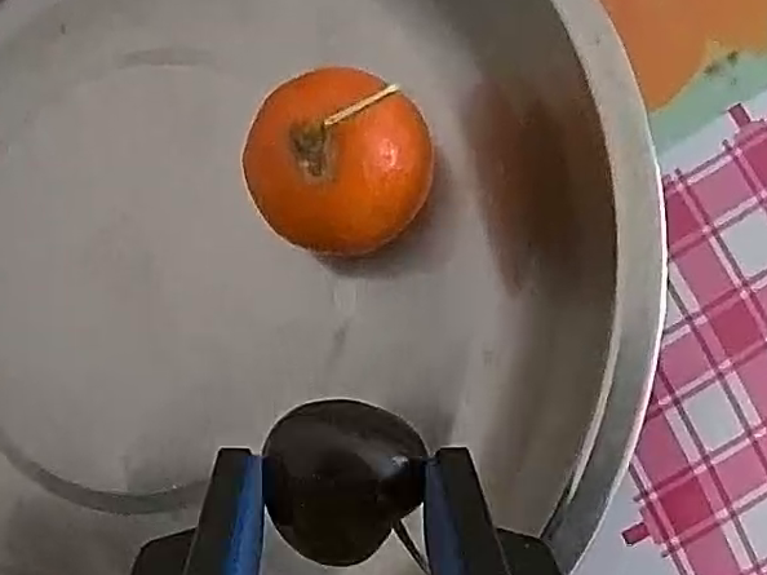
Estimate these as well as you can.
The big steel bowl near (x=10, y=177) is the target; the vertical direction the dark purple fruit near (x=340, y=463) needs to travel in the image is up.
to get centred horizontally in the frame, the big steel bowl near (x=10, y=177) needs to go right.
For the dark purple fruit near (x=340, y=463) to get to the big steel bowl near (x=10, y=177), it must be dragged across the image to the left.
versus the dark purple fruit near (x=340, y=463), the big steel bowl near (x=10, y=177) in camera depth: farther
